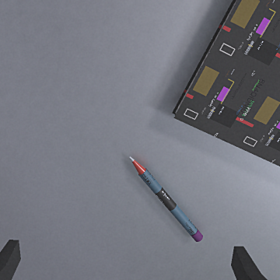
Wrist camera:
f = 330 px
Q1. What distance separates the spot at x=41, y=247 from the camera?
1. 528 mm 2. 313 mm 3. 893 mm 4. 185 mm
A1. 2. 313 mm

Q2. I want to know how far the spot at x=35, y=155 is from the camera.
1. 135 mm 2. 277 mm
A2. 2. 277 mm

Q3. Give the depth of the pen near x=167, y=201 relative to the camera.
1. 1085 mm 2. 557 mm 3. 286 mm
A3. 3. 286 mm

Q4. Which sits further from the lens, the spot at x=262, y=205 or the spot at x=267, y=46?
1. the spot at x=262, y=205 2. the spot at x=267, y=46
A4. 1. the spot at x=262, y=205

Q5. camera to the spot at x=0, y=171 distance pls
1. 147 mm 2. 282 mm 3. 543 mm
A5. 2. 282 mm

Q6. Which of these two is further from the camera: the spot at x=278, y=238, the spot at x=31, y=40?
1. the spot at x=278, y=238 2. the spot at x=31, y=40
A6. 1. the spot at x=278, y=238

